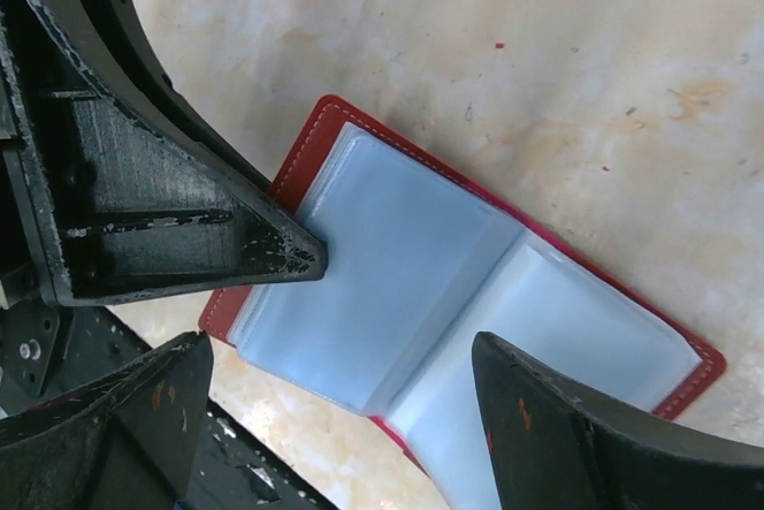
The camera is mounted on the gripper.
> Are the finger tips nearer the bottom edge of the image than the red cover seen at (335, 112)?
yes
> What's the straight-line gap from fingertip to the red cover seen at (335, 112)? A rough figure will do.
8 centimetres
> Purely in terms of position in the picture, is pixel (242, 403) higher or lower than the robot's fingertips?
lower
